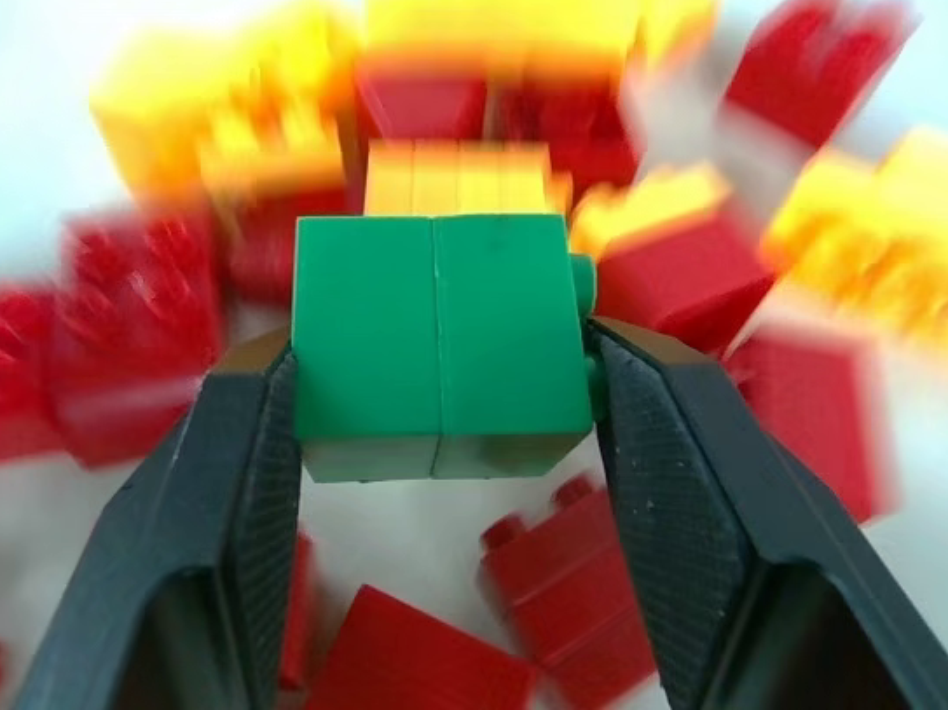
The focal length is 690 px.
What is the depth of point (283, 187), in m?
0.15
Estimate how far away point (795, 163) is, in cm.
18.7
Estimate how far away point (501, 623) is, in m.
0.12
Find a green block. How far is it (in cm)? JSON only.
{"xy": [364, 300], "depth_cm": 9.2}
